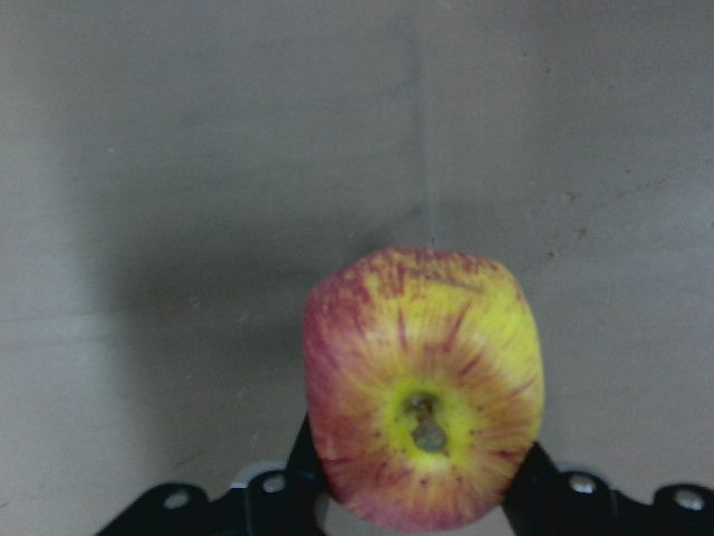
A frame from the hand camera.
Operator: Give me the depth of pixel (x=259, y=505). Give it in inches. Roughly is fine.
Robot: I'd say 4 inches.
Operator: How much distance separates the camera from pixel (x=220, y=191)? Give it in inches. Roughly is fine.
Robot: Somewhere near 6 inches.
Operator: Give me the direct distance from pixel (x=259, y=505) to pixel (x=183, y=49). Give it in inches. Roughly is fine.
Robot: Roughly 5 inches in a straight line.
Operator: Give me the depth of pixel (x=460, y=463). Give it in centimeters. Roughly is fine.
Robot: It's about 11 centimeters away.
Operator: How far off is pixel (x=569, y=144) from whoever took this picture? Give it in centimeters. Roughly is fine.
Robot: That's 16 centimeters.
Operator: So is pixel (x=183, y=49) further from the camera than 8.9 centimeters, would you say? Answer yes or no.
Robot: yes
